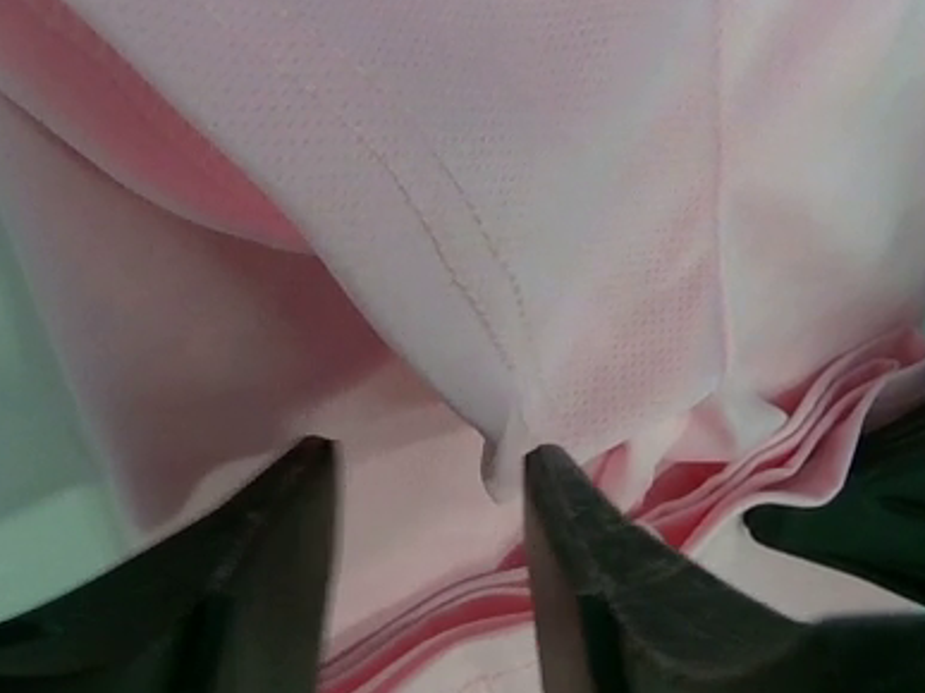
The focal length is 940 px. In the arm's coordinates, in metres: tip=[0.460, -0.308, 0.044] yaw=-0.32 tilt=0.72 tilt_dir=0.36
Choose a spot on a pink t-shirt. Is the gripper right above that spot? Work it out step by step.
Pink t-shirt: pixel (531, 48)
Where the gripper would land: (355, 388)
Error right in the image ≈ 0.022 m
Error up in the image ≈ 0.059 m
Image right, in the arm's axes = (cos(yaw), sin(yaw)) = (cos(-0.32), sin(-0.32)) = (0.949, -0.315)
Image up, in the arm's axes = (-sin(yaw), cos(yaw)) = (0.315, 0.949)
Move = error right × image right + error up × image up = 0.022 × (0.949, -0.315) + 0.059 × (0.315, 0.949) = (0.039, 0.049) m
Target = tip + move = (0.460, -0.308) + (0.039, 0.049) = (0.499, -0.259) m
Length of the move = √(0.039² + 0.049²) = 0.063 m
Lined up (within 0.02 m)? 0.063 ≥ 0.02, so no
